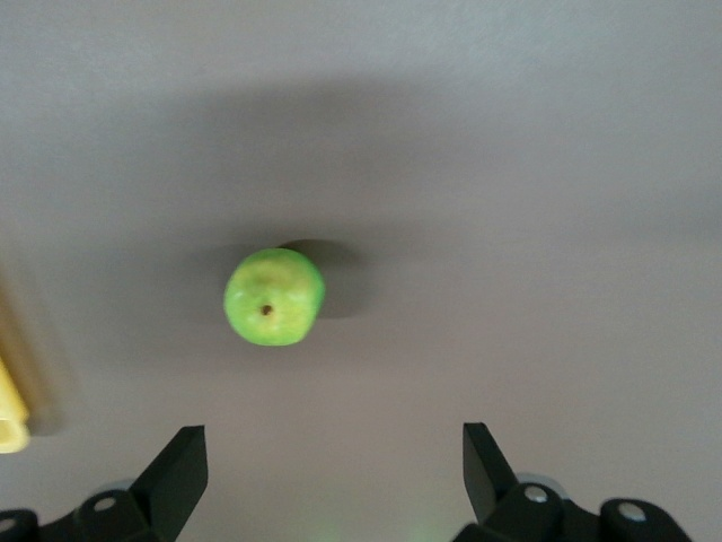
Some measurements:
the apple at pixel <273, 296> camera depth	342 mm
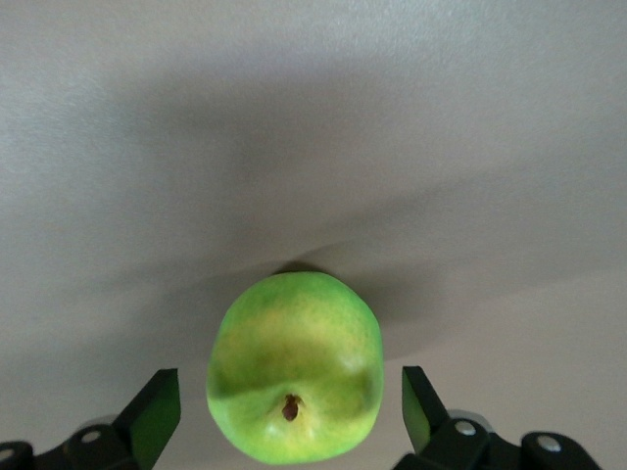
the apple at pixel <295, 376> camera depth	143 mm
